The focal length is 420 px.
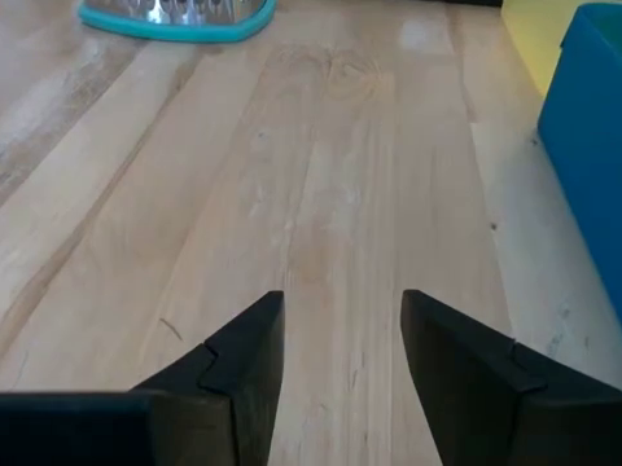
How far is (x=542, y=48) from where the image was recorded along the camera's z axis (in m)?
0.301

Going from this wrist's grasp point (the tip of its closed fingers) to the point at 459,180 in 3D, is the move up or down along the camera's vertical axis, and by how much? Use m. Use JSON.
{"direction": "up", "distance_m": 0.047}

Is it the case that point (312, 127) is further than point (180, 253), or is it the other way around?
point (312, 127)

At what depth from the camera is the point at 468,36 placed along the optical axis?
355mm

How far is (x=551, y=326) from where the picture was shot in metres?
0.170

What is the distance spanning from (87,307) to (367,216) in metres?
0.127

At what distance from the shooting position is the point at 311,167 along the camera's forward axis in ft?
0.745

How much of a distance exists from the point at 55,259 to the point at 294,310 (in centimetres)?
10.4

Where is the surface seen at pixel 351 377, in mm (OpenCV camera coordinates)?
(15, 52, 151)

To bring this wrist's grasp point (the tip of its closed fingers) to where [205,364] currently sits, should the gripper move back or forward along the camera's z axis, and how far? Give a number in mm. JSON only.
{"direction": "back", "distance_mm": 42}

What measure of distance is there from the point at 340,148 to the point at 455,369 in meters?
0.178

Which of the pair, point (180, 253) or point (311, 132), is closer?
point (180, 253)

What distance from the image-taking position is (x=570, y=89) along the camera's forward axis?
0.223m

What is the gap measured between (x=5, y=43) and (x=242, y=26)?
0.565 feet

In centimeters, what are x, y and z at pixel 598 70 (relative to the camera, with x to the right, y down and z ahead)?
(13.3, -7.5, 19.8)

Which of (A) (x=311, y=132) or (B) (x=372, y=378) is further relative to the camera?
(A) (x=311, y=132)

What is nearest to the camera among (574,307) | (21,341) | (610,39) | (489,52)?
(21,341)

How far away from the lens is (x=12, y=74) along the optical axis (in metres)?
0.272

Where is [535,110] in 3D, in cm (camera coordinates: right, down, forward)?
(14.9, -8.1, 28.2)

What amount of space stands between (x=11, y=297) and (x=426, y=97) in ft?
0.846

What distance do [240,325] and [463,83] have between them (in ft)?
0.914

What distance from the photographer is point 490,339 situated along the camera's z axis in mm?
77

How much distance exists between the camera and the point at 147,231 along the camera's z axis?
19.0 cm

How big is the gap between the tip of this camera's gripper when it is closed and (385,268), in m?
0.079

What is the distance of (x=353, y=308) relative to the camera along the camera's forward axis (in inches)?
6.68

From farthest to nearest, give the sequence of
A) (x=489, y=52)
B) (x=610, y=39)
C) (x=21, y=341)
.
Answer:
1. (x=489, y=52)
2. (x=610, y=39)
3. (x=21, y=341)

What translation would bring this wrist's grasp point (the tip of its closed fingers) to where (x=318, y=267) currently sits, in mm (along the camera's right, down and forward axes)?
(-5, -5, 73)
